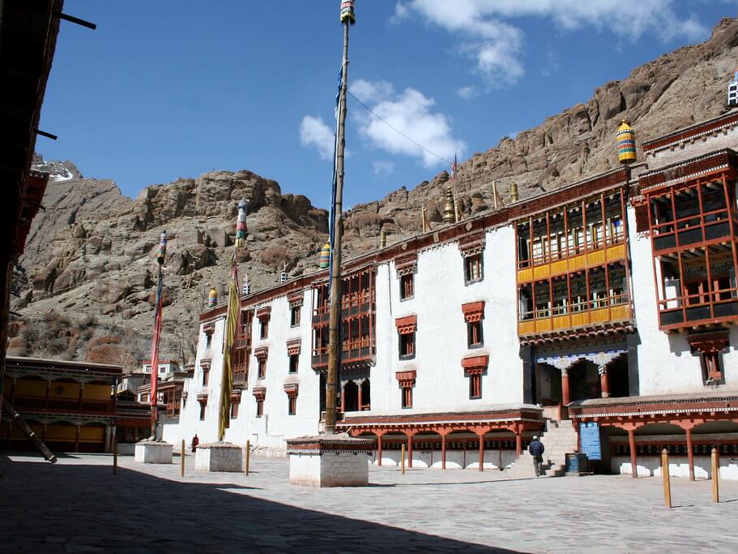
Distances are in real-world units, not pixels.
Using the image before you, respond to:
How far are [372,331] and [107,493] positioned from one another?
2857 centimetres

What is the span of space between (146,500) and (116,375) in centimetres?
3722

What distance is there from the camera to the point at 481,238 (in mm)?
37422

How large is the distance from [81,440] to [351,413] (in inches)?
820

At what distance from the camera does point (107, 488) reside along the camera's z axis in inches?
672

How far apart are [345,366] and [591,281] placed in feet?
61.9

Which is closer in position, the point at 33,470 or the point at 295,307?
the point at 33,470

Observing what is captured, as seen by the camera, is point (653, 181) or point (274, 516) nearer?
point (274, 516)

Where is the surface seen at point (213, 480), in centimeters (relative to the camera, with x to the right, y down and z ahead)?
(-473, 619, 2112)

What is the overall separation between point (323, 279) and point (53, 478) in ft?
95.1

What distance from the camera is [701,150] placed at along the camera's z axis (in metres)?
29.1

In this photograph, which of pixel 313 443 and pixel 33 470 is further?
pixel 33 470

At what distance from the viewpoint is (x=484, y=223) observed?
123ft

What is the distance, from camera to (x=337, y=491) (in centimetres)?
1689

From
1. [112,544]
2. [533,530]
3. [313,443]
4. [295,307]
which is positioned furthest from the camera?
[295,307]

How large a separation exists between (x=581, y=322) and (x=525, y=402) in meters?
4.84

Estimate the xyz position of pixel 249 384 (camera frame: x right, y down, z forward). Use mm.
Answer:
(-9550, 8578, 55304)

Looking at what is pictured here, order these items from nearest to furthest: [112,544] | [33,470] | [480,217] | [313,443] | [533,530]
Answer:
[112,544] < [533,530] < [313,443] < [33,470] < [480,217]

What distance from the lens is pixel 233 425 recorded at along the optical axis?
186 feet

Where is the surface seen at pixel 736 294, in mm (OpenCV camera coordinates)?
(13914, 643, 26419)

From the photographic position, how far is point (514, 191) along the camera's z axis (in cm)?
3856

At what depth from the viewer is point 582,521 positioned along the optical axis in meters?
11.8

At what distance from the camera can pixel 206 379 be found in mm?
60738
